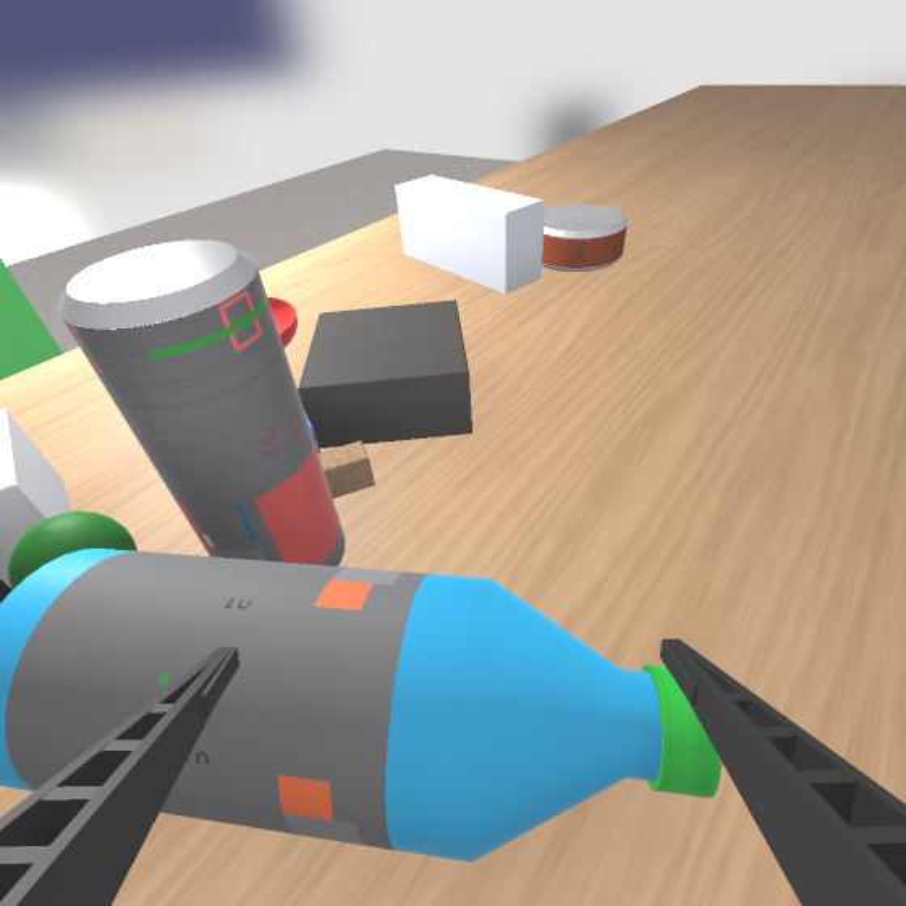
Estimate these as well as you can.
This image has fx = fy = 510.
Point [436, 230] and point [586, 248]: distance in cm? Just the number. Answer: 13.3
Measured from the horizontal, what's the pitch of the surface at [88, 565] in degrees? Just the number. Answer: 25
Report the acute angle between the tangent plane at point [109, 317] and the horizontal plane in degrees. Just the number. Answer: 48
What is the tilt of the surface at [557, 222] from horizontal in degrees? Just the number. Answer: 1
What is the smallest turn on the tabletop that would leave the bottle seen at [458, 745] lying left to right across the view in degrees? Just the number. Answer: 8
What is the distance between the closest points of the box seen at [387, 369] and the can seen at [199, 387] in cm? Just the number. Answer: 5.0
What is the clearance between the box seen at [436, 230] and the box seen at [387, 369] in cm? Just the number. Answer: 10.1
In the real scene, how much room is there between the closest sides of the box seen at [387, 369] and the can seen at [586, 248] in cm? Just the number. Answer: 16.0
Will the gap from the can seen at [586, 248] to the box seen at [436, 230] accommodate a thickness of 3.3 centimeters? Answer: No.
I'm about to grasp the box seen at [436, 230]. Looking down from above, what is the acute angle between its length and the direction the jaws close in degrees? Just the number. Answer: 51
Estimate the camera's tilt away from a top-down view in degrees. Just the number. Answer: 49
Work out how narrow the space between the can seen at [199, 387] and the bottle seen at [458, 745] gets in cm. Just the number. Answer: 0.7
